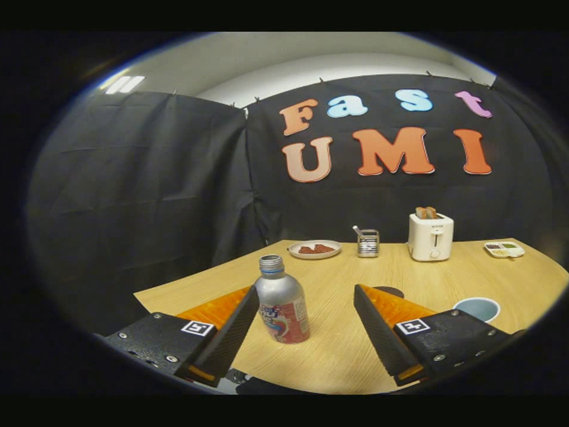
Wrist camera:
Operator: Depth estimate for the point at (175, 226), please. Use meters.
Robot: 0.954
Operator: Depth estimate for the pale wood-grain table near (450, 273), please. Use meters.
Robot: 0.360
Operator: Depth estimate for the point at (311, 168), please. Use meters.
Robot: 1.103
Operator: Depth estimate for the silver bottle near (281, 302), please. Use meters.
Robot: 0.226
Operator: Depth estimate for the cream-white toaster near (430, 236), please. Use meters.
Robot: 0.465
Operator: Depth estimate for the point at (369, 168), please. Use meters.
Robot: 0.894
